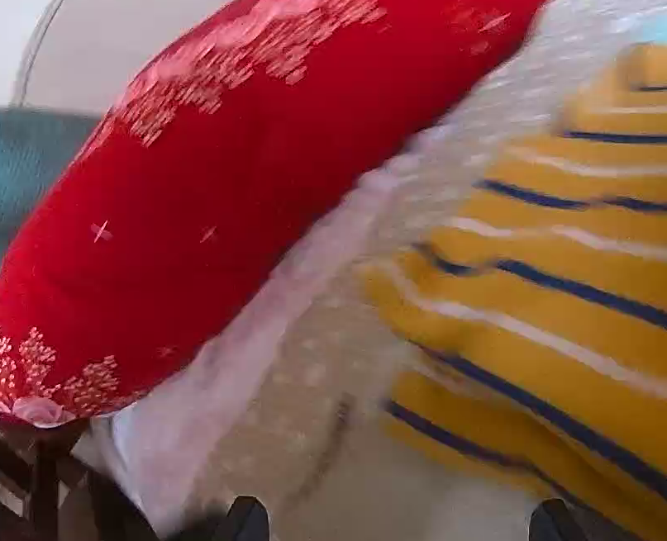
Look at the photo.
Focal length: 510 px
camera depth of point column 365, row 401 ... 0.240 m
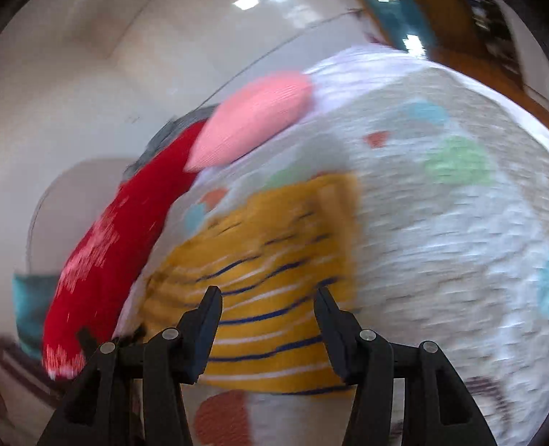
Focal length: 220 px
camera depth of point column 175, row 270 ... 0.364 m
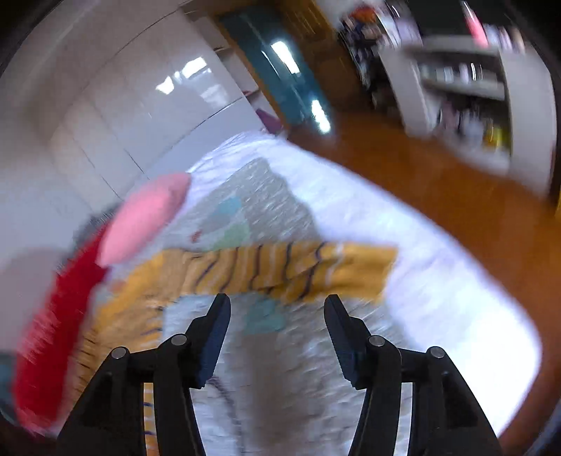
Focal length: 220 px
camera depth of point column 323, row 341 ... 0.147 m
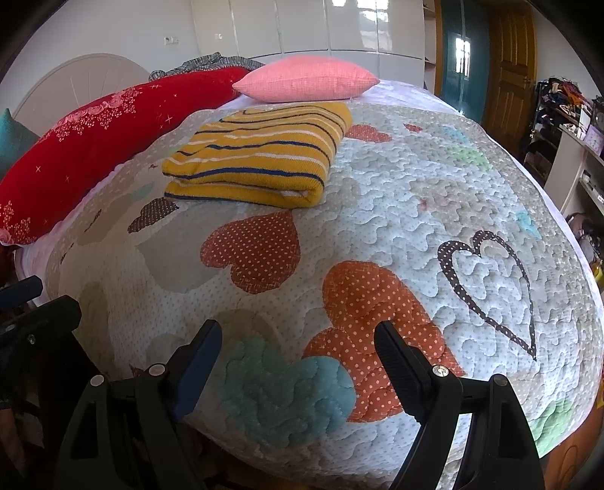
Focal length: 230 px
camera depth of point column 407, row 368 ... 0.075 m
